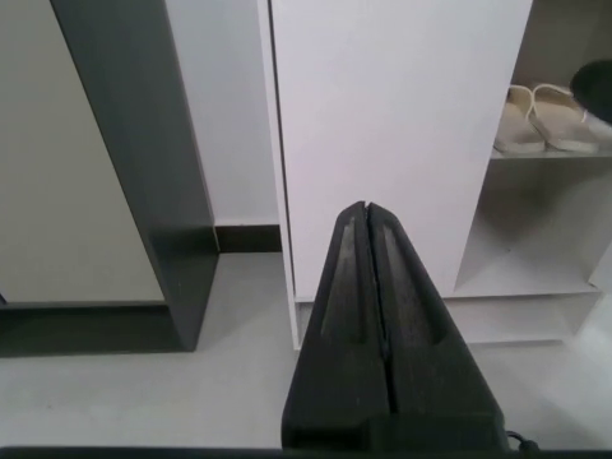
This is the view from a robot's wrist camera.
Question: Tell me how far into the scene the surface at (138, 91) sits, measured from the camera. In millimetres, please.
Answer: 560 millimetres from the camera.

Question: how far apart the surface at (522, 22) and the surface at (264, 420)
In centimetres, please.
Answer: Close to 63.2 centimetres.

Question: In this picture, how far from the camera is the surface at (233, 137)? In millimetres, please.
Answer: I'd say 783 millimetres.

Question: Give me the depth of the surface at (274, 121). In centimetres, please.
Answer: Looks like 46.9 centimetres.

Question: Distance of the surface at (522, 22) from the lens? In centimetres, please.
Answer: Roughly 39.8 centimetres.

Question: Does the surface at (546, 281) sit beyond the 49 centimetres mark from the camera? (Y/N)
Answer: Y

